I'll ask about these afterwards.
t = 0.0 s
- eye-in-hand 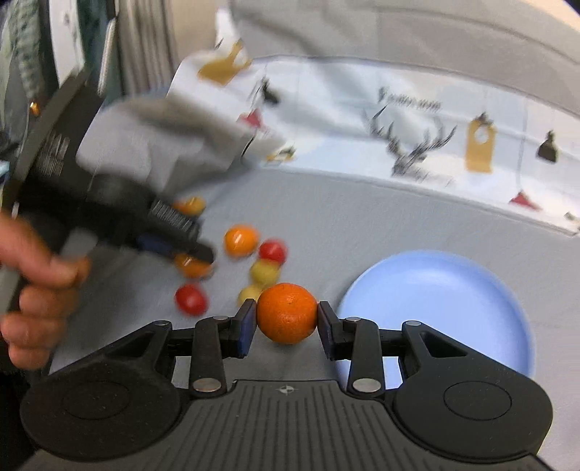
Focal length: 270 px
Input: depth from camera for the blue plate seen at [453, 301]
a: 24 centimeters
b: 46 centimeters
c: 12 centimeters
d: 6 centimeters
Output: a
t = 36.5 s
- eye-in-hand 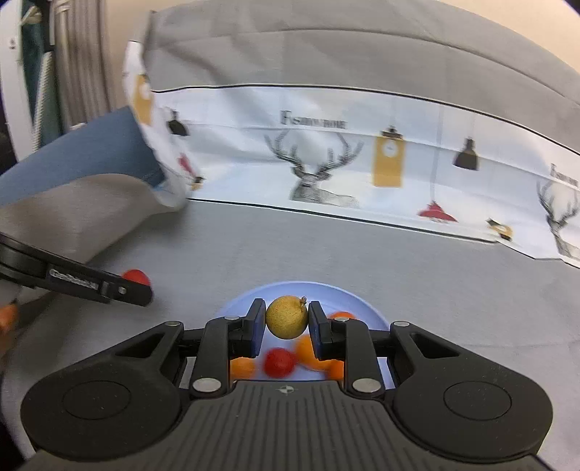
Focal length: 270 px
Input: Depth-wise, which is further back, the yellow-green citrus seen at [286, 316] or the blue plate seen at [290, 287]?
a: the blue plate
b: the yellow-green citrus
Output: a
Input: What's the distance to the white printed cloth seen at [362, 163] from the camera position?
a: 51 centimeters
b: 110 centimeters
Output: a
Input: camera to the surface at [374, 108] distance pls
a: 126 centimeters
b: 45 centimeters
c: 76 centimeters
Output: b
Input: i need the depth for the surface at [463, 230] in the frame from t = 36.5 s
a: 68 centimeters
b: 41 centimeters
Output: b
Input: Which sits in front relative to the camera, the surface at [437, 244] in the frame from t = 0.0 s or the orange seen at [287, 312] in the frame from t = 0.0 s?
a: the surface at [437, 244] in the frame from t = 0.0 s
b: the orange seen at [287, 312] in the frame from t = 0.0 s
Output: b
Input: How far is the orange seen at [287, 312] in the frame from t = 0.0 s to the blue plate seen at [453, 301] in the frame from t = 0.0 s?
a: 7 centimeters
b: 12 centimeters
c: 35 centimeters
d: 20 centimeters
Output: d
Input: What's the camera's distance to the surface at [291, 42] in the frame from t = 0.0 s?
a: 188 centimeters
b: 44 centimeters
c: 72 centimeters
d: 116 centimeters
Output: b
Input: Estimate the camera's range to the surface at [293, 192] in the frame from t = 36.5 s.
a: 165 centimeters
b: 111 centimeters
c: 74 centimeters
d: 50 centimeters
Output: d
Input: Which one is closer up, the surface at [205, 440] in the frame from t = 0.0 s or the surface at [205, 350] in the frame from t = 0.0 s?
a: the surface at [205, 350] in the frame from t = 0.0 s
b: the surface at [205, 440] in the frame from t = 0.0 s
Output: b
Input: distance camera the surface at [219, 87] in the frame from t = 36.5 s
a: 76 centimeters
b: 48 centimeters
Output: b
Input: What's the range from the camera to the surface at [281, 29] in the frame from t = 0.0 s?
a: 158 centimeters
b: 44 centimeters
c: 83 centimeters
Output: b
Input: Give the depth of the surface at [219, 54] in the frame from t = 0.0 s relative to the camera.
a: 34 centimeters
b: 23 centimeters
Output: a
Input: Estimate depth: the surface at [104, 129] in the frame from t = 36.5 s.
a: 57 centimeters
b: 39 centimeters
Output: b
